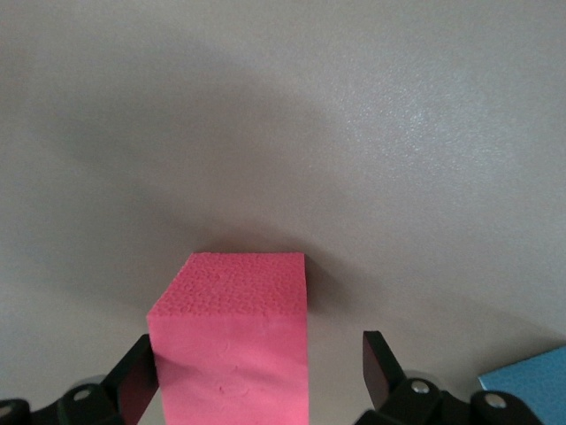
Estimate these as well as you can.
distance from the spot at x=373, y=199 to the red block at x=232, y=340 is roughly 94 millimeters
The distance between the camera and the red block at x=232, y=340 comes out to 126 millimeters.
The distance between the camera and the spot at x=381, y=109 comes out to 158 millimeters.
The distance between the lens and the spot at x=263, y=305 is 129 millimeters.
The nearer to the camera, of the spot at x=443, y=382 and the spot at x=274, y=322, is the spot at x=274, y=322.
